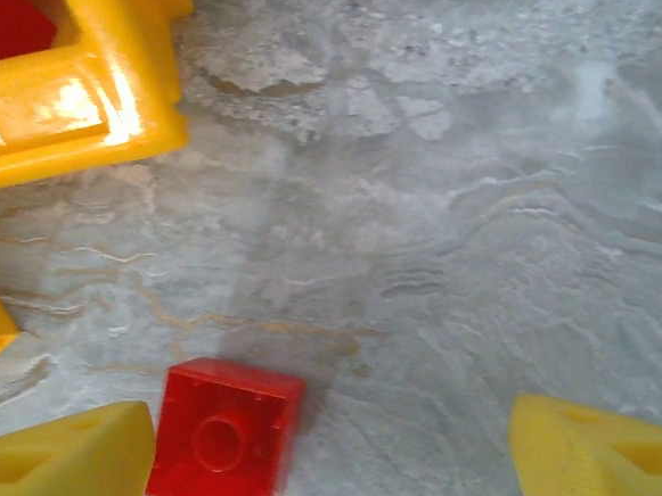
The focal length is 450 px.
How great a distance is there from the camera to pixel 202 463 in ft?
0.354

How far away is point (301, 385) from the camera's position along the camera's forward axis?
12.4 centimetres

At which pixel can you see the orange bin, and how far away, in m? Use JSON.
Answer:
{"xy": [74, 104], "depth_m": 0.101}

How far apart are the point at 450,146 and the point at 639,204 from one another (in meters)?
0.053

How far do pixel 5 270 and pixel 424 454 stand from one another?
14.2 cm

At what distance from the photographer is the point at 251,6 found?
141 mm

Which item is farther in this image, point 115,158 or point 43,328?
point 43,328

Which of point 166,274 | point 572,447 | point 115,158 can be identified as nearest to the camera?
point 572,447

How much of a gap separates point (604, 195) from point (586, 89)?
1.20 inches

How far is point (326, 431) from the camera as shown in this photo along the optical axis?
4.89 inches

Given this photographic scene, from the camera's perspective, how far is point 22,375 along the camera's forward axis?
13.8 centimetres

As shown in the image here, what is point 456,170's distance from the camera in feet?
0.418

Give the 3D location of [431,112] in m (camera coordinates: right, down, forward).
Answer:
(0.029, -0.040, 0.130)

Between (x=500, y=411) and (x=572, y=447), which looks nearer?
(x=572, y=447)

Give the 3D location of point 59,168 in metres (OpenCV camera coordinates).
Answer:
(-0.069, -0.020, 0.112)

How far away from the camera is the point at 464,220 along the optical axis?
12.6cm

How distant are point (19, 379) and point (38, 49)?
10.6 cm

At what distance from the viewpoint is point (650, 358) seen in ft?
0.379

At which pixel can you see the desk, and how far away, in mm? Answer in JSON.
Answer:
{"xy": [439, 240], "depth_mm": 126}
